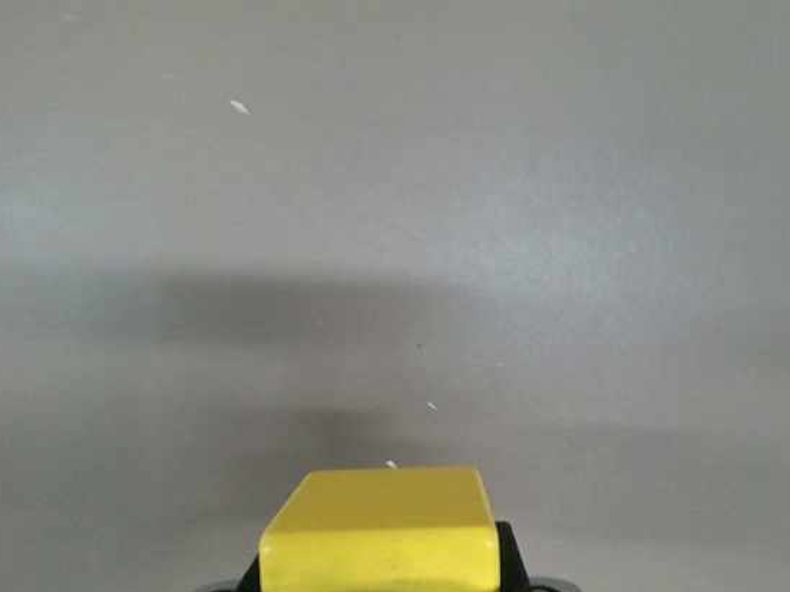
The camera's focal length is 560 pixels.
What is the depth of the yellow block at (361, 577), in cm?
12.1
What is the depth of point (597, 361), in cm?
25.2
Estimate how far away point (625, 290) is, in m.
0.25
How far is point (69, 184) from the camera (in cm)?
24.0
